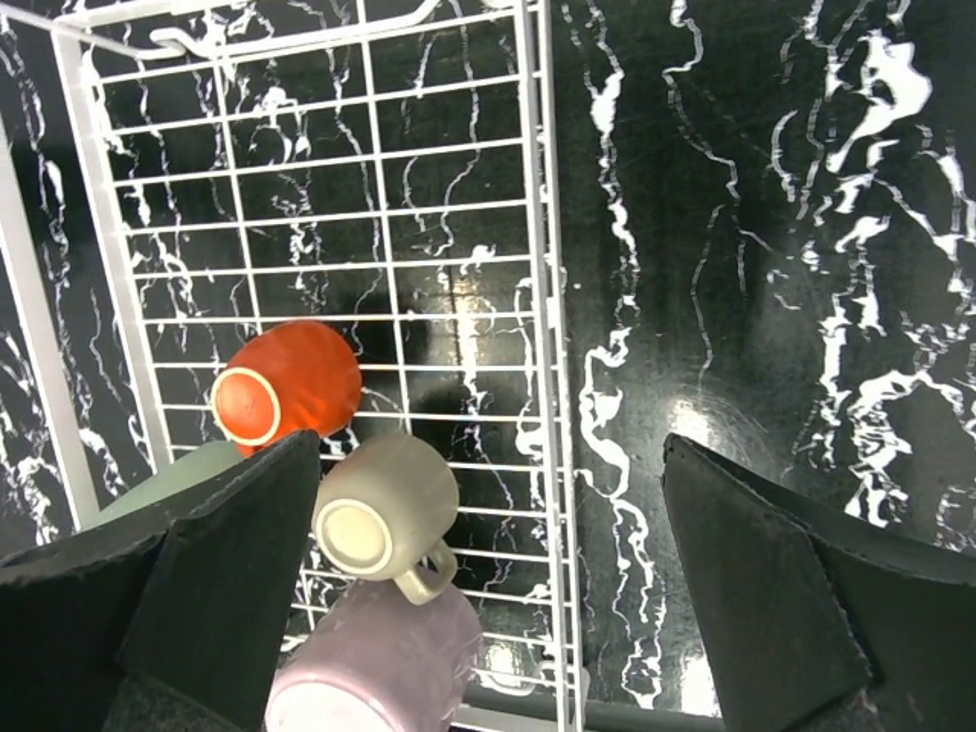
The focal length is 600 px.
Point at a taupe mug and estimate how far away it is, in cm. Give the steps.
Position in the image: (388, 499)
Edges: (365, 578), (427, 443)
Apparent size = √((427 - 365)² + (578 - 443)²) = 149 px
Actual size ≈ 7.2 cm
Distance from the camera = focal length × actual size / apparent size = 600 × 7.2 / 149 = 29.0 cm
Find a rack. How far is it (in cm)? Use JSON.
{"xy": [86, 37], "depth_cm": 32.1}
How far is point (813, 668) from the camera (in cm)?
7.8
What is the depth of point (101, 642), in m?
0.068
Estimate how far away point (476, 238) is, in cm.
33.0
